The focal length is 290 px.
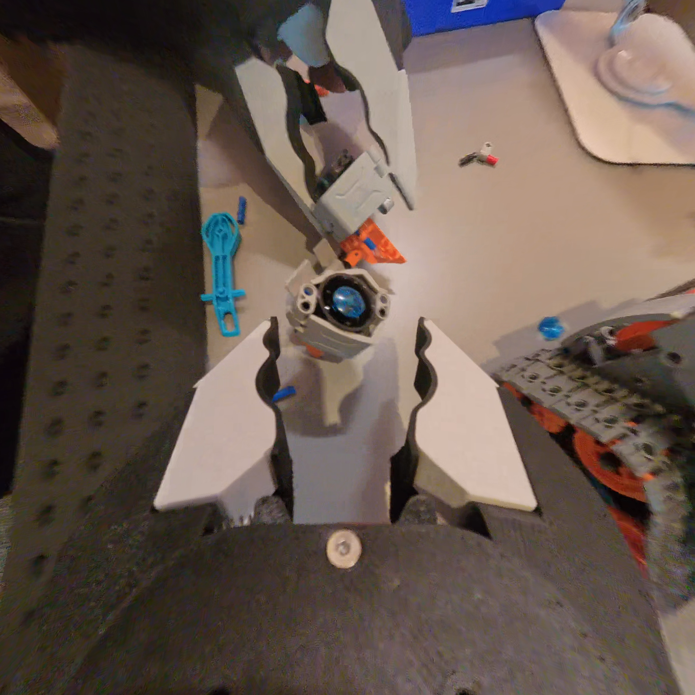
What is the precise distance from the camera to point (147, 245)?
0.638 feet

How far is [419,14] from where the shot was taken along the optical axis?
0.955 ft

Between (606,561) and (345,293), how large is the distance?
116 millimetres

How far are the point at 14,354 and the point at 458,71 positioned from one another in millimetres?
452

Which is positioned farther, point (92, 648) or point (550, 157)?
point (550, 157)

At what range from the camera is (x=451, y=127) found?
0.888ft

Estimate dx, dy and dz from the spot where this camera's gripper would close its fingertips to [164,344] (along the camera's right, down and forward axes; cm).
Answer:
(-11.0, 1.3, 2.3)

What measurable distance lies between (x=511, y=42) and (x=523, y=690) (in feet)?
1.615

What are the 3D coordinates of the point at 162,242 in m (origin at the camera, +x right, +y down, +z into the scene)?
(-0.125, -0.071, 0.197)

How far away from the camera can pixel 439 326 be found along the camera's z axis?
8.22 inches

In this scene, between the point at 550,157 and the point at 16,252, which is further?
the point at 550,157

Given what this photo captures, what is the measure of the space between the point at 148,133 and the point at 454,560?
0.316m

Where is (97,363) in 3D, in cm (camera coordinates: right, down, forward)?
(-14.5, 0.9, 16.9)

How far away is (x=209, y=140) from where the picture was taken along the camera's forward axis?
25.1 centimetres

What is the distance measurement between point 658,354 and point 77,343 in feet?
0.962

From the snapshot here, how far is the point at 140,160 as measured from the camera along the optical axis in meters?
0.215

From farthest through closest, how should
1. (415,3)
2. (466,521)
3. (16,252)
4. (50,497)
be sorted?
(415,3)
(16,252)
(50,497)
(466,521)

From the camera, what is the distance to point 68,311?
7.00 inches

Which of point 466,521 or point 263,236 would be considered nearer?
point 466,521

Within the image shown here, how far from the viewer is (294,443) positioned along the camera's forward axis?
17.9 cm

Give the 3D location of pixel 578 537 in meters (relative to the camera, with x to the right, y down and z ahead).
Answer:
(0.044, 0.036, 0.055)

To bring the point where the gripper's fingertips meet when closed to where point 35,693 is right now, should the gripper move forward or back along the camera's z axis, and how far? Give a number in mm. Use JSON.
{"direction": "back", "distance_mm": 114}

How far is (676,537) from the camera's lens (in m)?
0.112

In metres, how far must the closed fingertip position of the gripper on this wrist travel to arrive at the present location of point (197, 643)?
0.127

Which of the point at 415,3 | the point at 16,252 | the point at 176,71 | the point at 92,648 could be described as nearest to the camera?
the point at 92,648

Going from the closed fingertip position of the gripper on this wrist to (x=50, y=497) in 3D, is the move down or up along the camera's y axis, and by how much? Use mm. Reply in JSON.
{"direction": "down", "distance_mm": 91}

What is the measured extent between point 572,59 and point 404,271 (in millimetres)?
321
